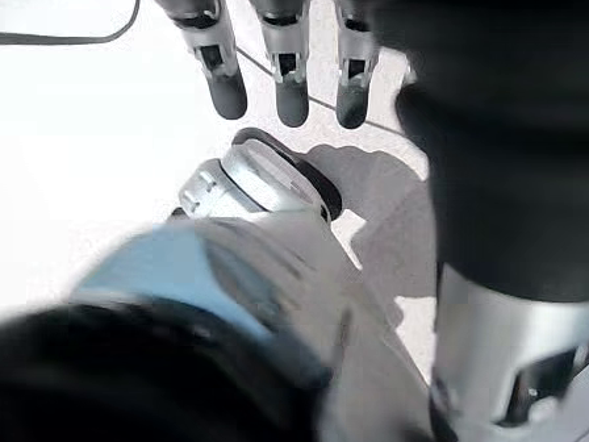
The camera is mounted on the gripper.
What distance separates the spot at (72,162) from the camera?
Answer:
Looks like 61.3 centimeters.
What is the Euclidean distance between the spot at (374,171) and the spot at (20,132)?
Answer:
Roughly 51.9 centimeters.
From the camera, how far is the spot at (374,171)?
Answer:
61.2 centimeters.
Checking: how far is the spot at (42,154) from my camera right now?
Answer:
61.2 centimeters, roughly.
